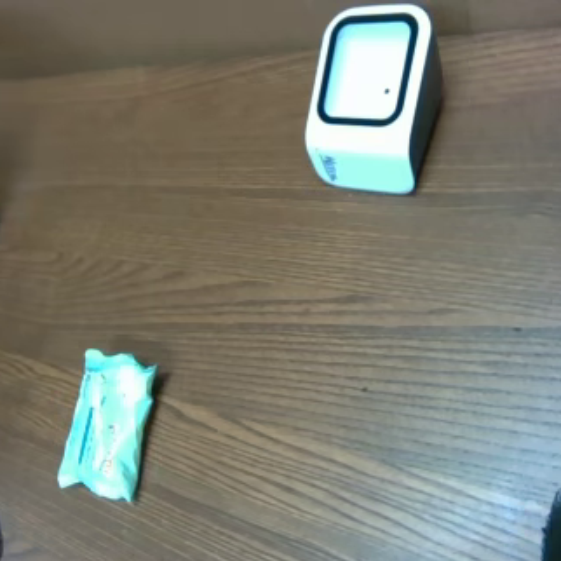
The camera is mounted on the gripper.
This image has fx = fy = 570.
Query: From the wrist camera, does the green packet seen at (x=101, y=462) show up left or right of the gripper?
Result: left
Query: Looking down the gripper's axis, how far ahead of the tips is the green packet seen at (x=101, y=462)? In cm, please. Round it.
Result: 31
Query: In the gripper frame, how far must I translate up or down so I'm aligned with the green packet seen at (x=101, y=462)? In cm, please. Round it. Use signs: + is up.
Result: -25
